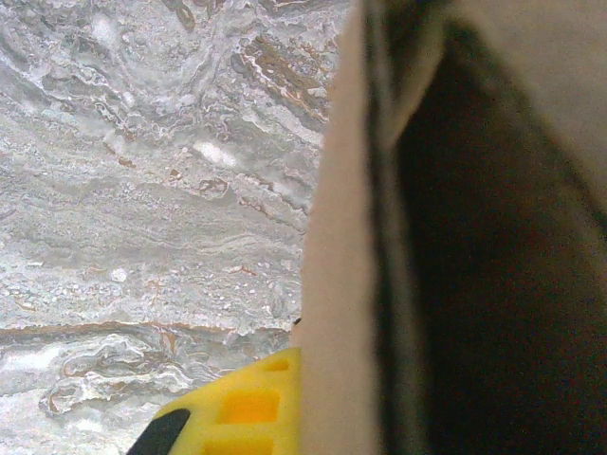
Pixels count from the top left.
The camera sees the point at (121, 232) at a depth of 11 in.
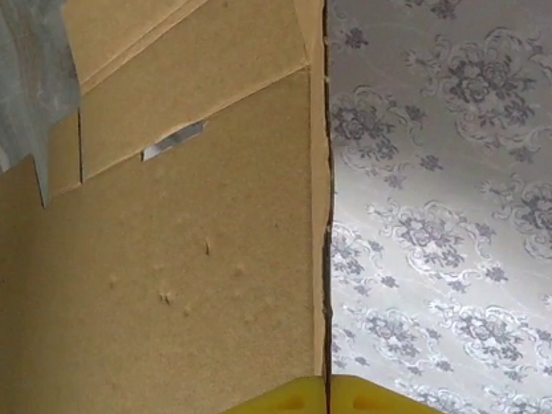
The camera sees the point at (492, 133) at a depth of 11 in.
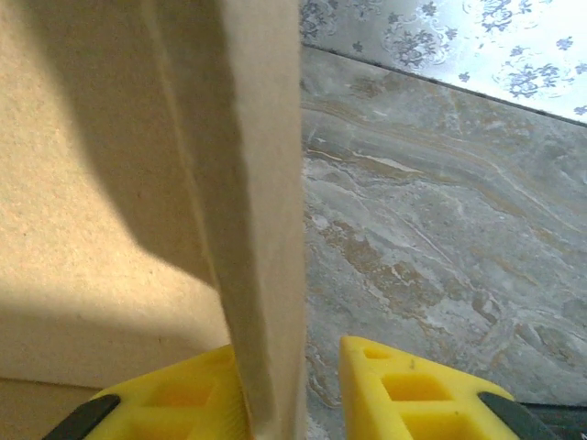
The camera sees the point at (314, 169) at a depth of 14 in.
